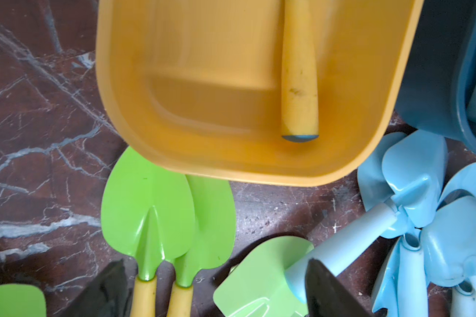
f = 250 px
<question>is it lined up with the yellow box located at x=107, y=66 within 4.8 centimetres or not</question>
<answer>No.</answer>
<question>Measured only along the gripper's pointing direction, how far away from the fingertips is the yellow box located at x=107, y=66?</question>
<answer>5.1 centimetres more.</answer>
